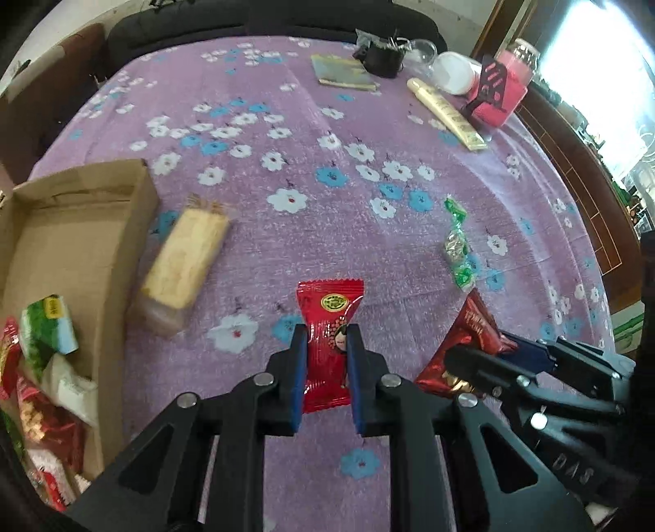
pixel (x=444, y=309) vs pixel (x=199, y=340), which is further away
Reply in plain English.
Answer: Between pixel (x=199, y=340) and pixel (x=444, y=309), the one that lies farther from the camera is pixel (x=444, y=309).
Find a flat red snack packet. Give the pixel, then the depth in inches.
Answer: (x=329, y=298), 5 inches
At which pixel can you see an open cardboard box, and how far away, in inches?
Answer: (x=122, y=254), 4 inches
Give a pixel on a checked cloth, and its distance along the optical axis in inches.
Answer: I don't see the checked cloth anywhere in the frame.
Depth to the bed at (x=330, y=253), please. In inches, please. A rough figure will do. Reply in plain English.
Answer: I can't answer that: there isn't a bed in the photo.
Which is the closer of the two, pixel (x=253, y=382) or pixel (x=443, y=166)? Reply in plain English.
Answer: Checking pixel (x=253, y=382) against pixel (x=443, y=166), the one with less depth is pixel (x=253, y=382).
